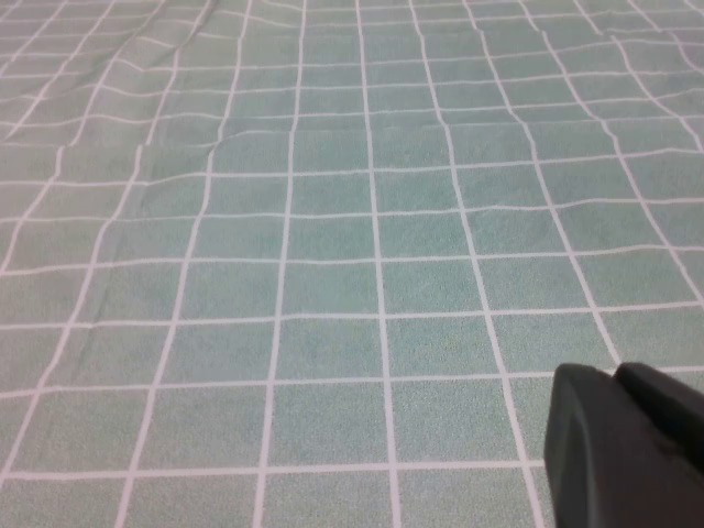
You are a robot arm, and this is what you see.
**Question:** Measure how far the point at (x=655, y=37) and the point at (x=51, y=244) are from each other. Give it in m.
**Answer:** About 0.445 m

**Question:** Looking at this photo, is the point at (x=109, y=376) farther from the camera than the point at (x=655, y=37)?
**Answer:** No

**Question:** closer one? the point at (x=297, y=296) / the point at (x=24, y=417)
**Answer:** The point at (x=24, y=417)

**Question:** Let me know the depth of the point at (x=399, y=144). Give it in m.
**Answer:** About 0.406 m

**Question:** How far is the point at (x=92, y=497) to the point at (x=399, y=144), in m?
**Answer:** About 0.261 m

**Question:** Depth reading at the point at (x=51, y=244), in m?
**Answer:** About 0.347 m

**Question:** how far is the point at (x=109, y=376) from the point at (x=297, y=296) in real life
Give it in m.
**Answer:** About 0.088 m

